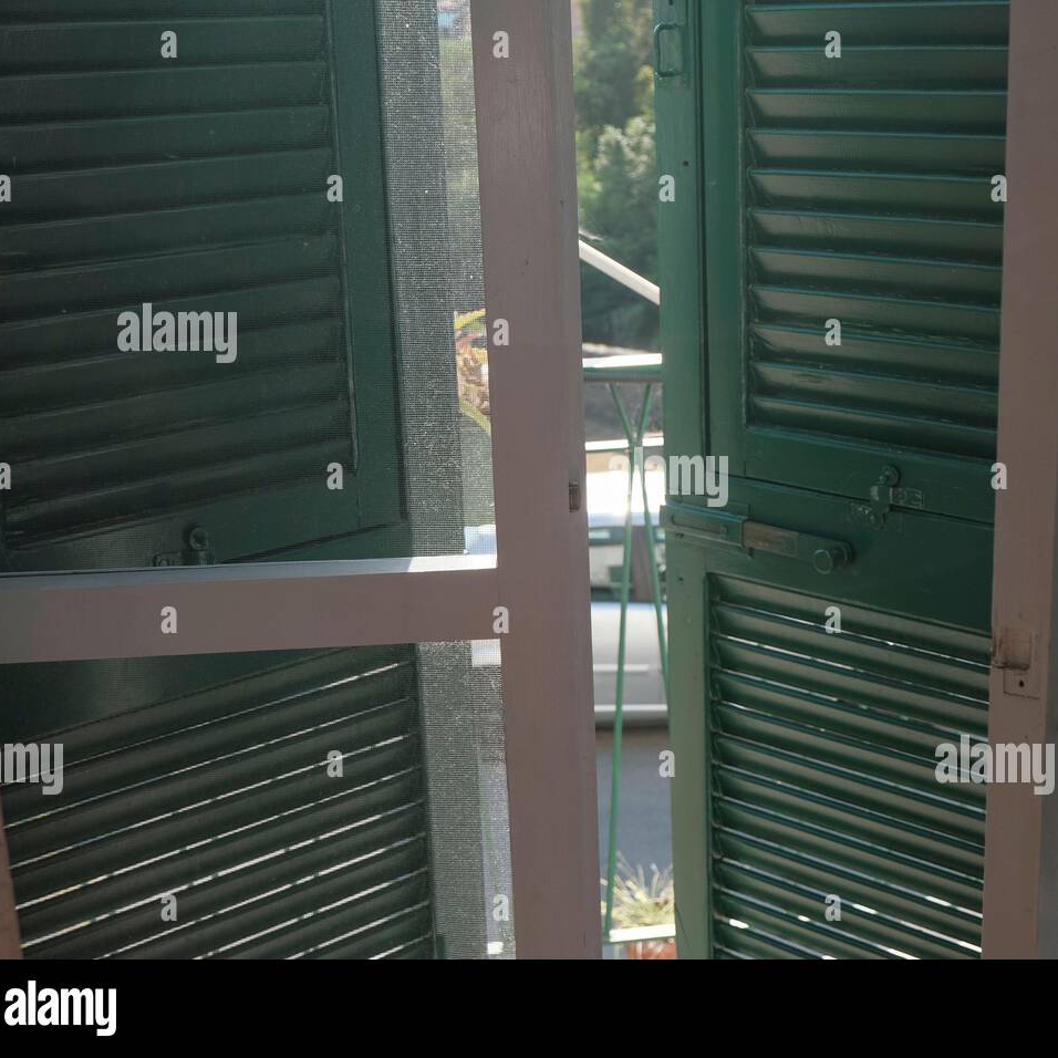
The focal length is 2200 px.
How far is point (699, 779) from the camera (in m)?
2.27
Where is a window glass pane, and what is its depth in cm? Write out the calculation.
Location: (261, 805)
Endpoints: (2, 805), (504, 805)
Apparent size = 504 - 2 = 502 px
Real size ≈ 39.3 cm
Depth = focal length * real size / apparent size = 2200 * 39.3 / 502 = 172.2 cm
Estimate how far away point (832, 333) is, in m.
2.04
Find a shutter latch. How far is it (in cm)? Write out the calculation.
Location: (753, 536)
Endpoints: (664, 517), (851, 558)
Apparent size = sqrt((851 - 664)^2 + (558 - 517)^2) = 191 px
Real size ≈ 18.7 cm
Depth = focal length * real size / apparent size = 2200 * 18.7 / 191 = 215.4 cm
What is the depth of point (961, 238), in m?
1.94
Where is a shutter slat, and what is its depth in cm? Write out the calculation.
Location: (195, 827)
Endpoints: (14, 890), (417, 749)
Apparent size = sqrt((417 - 14)^2 + (890 - 749)^2) = 427 px
Real size ≈ 33.4 cm
Depth = focal length * real size / apparent size = 2200 * 33.4 / 427 = 172.1 cm
